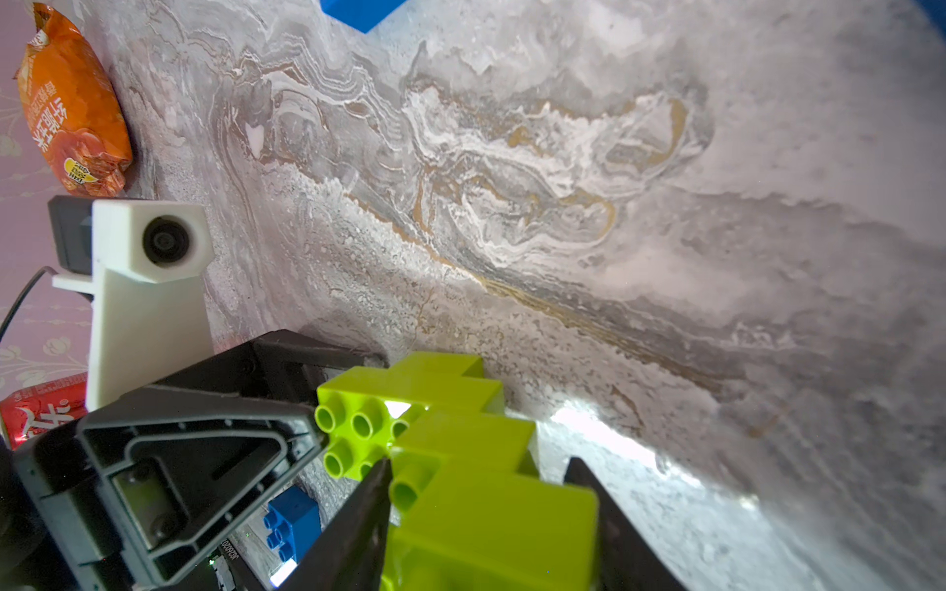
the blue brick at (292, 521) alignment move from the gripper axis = 12.2 centimeters to the left, then 14.2 centimeters down
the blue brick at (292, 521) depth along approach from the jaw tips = 7.0 centimeters
